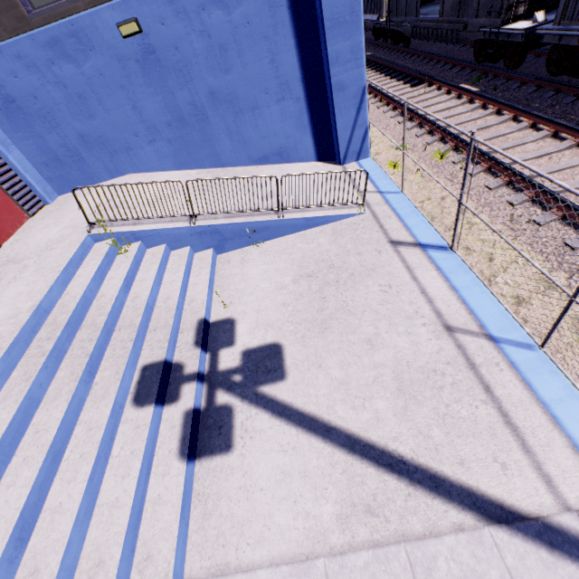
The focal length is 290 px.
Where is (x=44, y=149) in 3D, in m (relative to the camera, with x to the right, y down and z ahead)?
(-7.15, -4.08, 8.45)

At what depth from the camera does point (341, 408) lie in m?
4.05

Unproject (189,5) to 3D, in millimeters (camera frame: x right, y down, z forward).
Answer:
(-2348, -6663, 6801)

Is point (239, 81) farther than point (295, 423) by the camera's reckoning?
Yes

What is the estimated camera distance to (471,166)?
7.33m

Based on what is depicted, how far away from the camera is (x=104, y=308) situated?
5391mm

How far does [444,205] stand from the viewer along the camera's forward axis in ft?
21.9

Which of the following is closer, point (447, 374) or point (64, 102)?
point (447, 374)

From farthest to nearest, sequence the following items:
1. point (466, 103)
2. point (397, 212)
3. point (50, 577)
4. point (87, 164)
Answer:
point (466, 103)
point (87, 164)
point (397, 212)
point (50, 577)

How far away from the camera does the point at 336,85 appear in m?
7.80

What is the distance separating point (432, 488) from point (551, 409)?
1733mm

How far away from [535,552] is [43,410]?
5908 mm

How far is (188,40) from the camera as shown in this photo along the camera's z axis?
23.6 feet

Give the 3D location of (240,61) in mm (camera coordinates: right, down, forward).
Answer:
(-1295, -5998, 7602)

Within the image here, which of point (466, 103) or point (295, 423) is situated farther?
point (466, 103)

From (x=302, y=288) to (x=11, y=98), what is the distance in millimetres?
9185

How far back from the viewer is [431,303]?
488 cm

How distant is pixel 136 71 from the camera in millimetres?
7492

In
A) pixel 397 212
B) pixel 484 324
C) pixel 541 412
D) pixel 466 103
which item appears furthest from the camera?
pixel 466 103

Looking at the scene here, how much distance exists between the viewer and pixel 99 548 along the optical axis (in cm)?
317

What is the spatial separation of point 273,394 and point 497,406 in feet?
9.68

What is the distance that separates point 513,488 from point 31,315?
23.5 feet

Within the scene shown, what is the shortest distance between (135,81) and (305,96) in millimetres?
4576
